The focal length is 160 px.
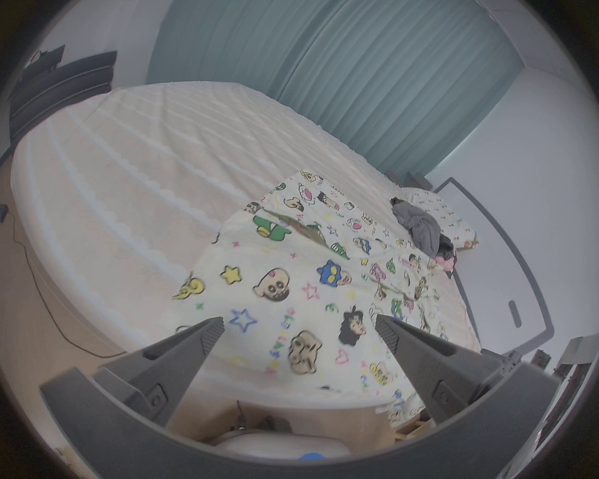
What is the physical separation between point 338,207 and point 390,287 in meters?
0.214

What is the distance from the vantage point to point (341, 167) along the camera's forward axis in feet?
2.109

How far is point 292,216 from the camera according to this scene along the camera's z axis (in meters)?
0.261

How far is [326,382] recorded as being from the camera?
0.479 feet

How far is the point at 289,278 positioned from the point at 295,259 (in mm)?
27

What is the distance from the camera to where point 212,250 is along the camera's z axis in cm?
16.9

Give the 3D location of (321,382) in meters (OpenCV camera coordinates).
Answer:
(0.027, 0.162, 0.144)

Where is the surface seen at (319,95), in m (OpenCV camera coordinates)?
(0.186, -1.226, 1.098)

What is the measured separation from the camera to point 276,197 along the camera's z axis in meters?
0.281

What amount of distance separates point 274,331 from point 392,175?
1928 mm

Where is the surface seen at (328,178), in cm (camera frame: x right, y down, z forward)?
(9.3, -18.7, 48.2)

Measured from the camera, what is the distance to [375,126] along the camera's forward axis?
1.210 m

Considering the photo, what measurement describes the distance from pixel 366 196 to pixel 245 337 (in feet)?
1.946

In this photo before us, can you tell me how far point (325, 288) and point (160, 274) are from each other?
203mm

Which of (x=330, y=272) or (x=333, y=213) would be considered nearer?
(x=330, y=272)

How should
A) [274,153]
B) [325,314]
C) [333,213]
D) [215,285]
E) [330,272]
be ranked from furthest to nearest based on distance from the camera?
1. [274,153]
2. [333,213]
3. [330,272]
4. [325,314]
5. [215,285]

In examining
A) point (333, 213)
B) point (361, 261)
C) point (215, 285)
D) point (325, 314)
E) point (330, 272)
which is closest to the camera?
point (215, 285)

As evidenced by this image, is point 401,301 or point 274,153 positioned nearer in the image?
point 401,301

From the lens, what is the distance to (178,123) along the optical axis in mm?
281

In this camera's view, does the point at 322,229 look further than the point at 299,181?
No

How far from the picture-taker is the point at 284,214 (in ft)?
0.844

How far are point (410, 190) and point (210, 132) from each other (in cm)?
140.0

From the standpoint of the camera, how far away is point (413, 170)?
1.461m
